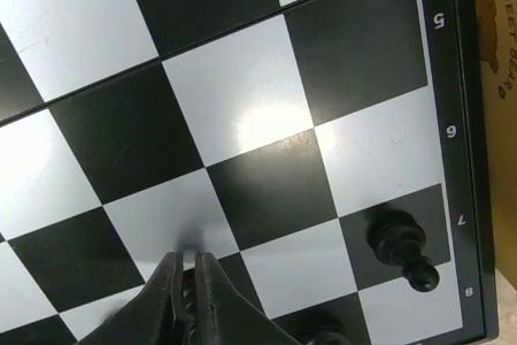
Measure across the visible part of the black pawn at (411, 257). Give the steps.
Real size ≈ 2.6 cm
Opposite edges: (379, 218), (435, 286)
Size in the image = √((435 - 379)² + (286 - 218)²) = 88 px
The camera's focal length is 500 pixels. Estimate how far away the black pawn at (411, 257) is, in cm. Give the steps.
Depth = focal length · real size / size in the image = 500 · 2.6 / 88 = 14.8 cm
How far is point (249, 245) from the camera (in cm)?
15.4
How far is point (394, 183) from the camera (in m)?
0.15
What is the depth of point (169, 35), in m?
0.12
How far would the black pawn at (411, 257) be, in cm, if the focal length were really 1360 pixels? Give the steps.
Depth = focal length · real size / size in the image = 1360 · 2.6 / 88 = 40.2 cm
